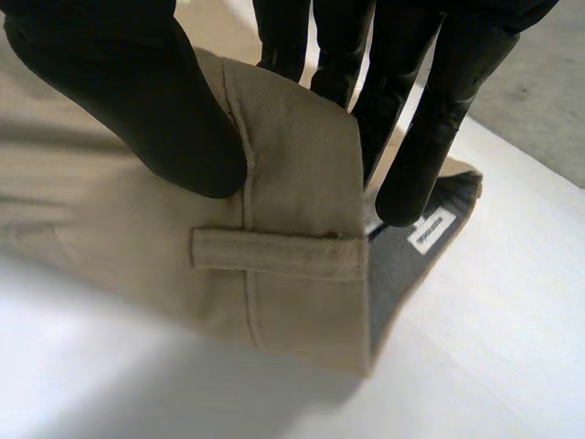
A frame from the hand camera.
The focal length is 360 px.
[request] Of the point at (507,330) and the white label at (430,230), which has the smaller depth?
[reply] The point at (507,330).
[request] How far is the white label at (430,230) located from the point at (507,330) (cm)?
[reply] 9.2 cm.
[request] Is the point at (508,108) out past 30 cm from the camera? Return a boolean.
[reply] True
